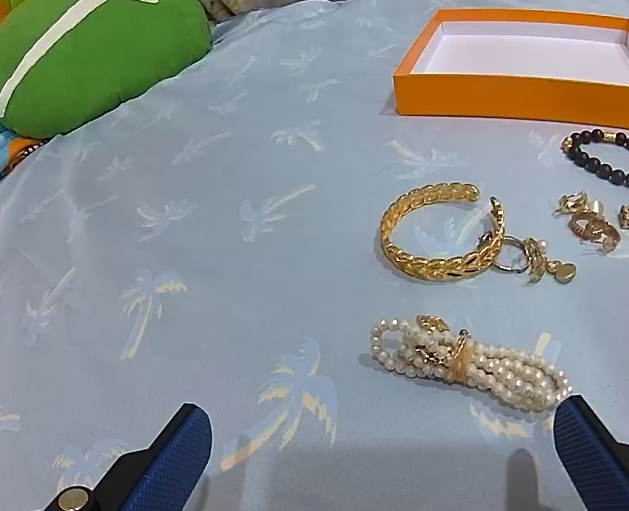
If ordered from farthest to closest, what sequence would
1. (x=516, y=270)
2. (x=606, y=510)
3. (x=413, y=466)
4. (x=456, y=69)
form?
(x=456, y=69) → (x=516, y=270) → (x=413, y=466) → (x=606, y=510)

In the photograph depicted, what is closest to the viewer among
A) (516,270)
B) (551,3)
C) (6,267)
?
(516,270)

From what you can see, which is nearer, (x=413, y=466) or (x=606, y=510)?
(x=606, y=510)

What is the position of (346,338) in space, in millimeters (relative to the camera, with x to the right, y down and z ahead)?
(12, 32, 169)

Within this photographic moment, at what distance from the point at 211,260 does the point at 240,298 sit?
1.47 inches

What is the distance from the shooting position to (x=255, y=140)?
0.325 m

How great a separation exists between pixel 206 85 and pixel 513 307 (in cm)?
42.2

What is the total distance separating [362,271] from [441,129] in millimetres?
135

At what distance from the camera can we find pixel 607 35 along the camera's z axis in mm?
340

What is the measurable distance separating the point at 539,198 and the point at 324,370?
13.6 centimetres

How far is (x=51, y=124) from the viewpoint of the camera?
507 millimetres

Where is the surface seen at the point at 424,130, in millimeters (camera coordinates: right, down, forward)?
(70, -83, 278)

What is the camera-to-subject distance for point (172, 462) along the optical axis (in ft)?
0.306

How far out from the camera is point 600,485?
0.239 ft

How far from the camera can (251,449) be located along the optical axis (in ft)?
0.470

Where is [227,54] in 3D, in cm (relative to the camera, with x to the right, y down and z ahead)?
(-11.5, -24.8, 51.0)

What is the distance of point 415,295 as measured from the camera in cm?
17.6

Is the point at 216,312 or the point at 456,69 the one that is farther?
the point at 456,69

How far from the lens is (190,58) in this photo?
22.44 inches

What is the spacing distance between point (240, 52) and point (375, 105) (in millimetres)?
260

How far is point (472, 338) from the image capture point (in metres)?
0.154

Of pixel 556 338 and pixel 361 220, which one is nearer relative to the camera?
pixel 556 338

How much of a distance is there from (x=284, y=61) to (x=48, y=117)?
1.079 ft
